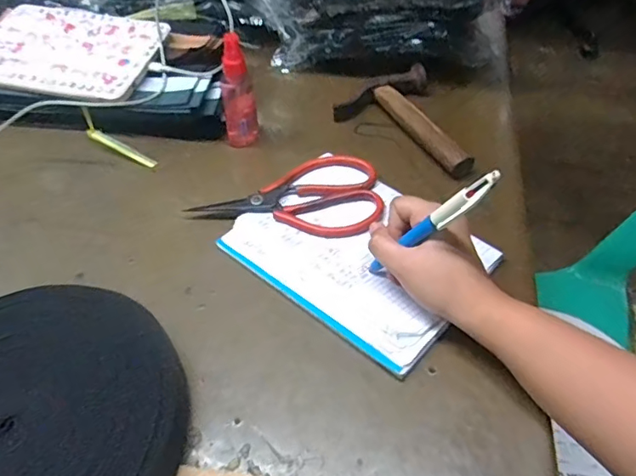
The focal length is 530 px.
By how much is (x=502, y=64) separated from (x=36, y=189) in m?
0.57

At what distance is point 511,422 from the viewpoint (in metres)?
0.36

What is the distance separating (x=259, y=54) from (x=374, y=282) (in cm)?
42.3

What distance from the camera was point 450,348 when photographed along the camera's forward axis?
401 mm

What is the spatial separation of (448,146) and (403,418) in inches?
10.98

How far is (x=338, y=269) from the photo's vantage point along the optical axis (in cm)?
44.4

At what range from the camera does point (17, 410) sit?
34.9 centimetres

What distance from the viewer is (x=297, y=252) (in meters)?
0.46

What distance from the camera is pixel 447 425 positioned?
36.3 cm

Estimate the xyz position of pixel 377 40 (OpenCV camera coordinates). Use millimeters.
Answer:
(70, -233, 622)

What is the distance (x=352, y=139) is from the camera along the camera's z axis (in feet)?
1.92

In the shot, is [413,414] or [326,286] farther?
[326,286]

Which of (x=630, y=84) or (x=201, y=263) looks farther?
(x=630, y=84)

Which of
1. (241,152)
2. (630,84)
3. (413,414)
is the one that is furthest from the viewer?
(630,84)

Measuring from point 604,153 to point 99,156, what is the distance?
1585mm

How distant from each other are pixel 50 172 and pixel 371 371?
1.270ft

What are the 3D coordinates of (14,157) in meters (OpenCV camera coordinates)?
(-0.324, -0.086, 0.562)

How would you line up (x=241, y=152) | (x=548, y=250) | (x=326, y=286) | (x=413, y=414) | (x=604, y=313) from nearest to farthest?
(x=413, y=414) < (x=326, y=286) < (x=241, y=152) < (x=604, y=313) < (x=548, y=250)

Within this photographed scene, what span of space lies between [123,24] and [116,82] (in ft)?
0.33

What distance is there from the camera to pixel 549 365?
33.7 centimetres

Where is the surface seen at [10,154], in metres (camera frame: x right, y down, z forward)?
(-0.330, -0.090, 0.566)

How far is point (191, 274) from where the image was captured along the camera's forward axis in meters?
0.46

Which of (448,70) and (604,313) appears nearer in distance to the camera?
(448,70)
